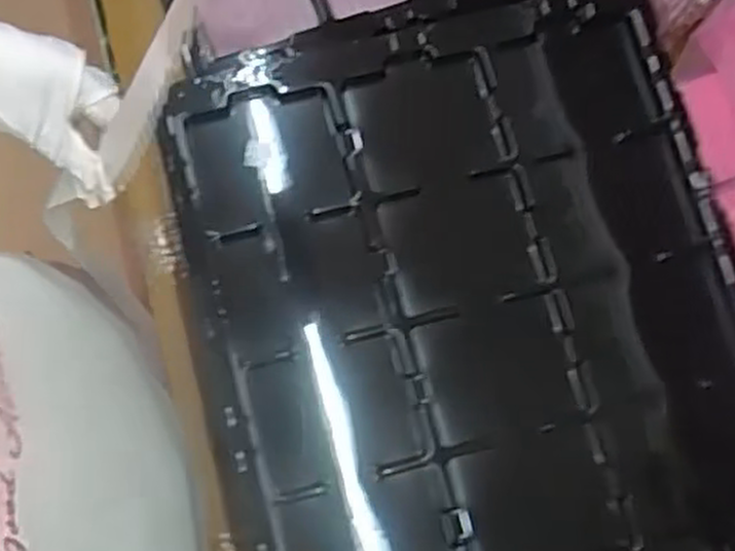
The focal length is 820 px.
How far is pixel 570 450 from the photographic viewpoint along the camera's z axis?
0.52 meters

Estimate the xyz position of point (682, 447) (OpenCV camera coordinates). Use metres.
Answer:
(0.188, 0.103, 0.513)

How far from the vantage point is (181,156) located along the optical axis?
507 millimetres

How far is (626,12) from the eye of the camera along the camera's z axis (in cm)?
54.6

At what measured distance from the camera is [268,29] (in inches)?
25.71

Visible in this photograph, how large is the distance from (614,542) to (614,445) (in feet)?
0.18

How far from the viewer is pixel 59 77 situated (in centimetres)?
47.2

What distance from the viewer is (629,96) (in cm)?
54.0

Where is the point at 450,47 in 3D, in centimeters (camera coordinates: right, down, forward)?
(5.4, -15.2, 54.1)

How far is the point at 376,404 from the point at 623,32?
29.2cm

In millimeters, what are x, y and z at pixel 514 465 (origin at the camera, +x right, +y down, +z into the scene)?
(90, 117, 523)

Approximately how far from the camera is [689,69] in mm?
595

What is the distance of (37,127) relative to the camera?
0.47 m

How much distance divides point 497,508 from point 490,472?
0.070 ft

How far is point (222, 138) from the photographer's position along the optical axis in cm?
52.9
